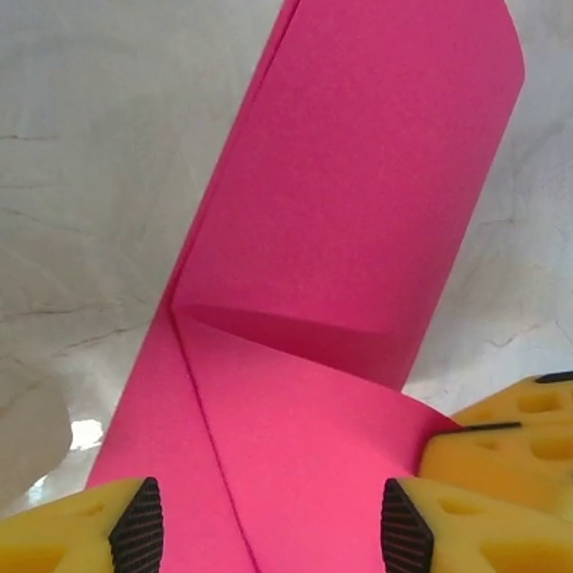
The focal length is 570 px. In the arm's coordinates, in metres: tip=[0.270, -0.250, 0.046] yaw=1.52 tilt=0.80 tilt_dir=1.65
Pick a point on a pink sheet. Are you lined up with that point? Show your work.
Pink sheet: pixel (263, 407)
Spot straight below the gripper: (163, 436)
Error right in the picture ≈ 0.025 m
Error up in the picture ≈ -0.004 m
Picture right, in the arm's axes = (cos(yaw), sin(yaw)) = (cos(1.52), sin(1.52)) = (0.051, 0.999)
Picture up, in the arm's axes = (-sin(yaw), cos(yaw)) = (-0.999, 0.051)
Move = error right × picture right + error up × picture up = 0.025 × (0.051, 0.999) + (-0.004) × (-0.999, 0.051) = (0.005, 0.025) m
Goal = tip + move = (0.270, -0.250) + (0.005, 0.025) = (0.275, -0.225) m
Length of the move = √(0.005² + 0.025²) = 0.025 m
Lined up (within 0.02 m)? 0.025 ≥ 0.02, so no
